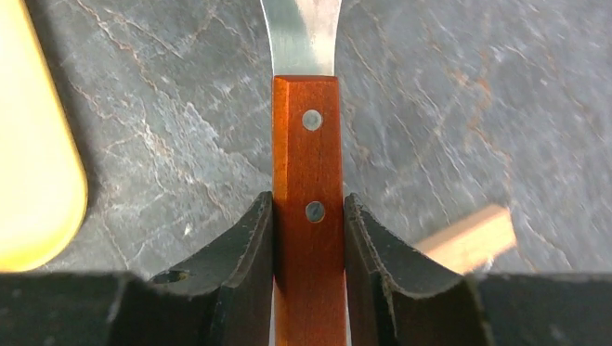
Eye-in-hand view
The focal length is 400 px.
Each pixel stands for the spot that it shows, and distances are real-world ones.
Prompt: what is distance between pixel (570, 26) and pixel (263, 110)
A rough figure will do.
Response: About 0.20m.

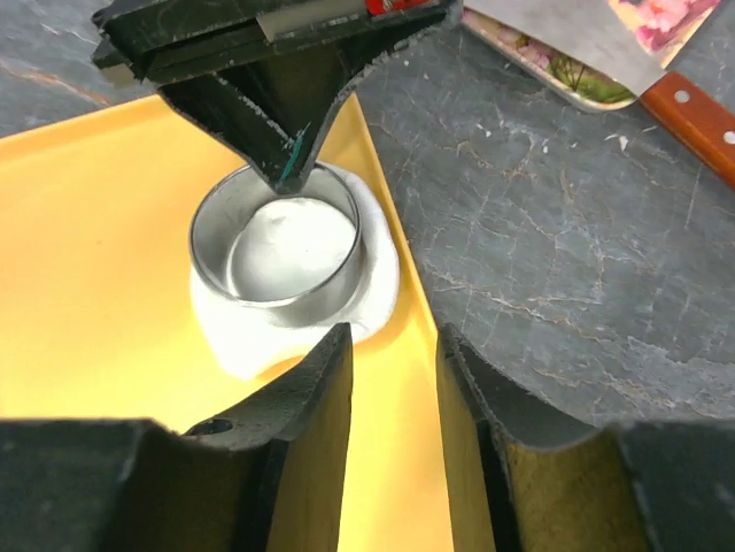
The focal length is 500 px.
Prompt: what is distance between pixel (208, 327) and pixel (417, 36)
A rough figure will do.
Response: About 0.16m.

